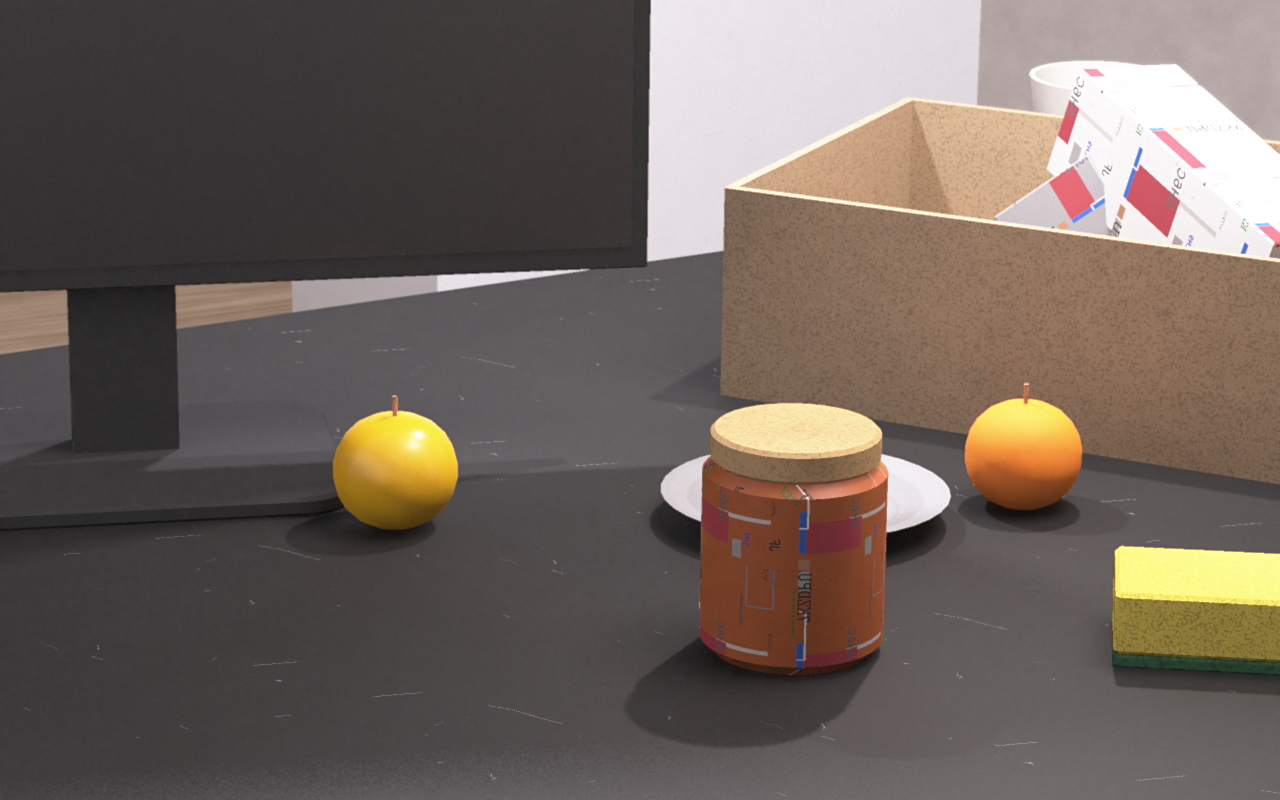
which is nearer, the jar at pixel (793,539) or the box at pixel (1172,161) Of the jar at pixel (793,539) and the box at pixel (1172,161), nearest the camera position is the jar.
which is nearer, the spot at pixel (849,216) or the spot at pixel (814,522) Of the spot at pixel (849,216) and the spot at pixel (814,522), nearest the camera position is the spot at pixel (814,522).
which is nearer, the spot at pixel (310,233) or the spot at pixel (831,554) Of the spot at pixel (310,233) and the spot at pixel (831,554), nearest the camera position is the spot at pixel (831,554).
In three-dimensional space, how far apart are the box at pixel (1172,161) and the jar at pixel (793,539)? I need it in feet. The Euclidean distance from the box at pixel (1172,161) to the jar at pixel (793,539) measures 1.6 feet.
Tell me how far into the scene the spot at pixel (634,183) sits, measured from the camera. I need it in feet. The spot at pixel (634,183) is at a depth of 6.5 feet.
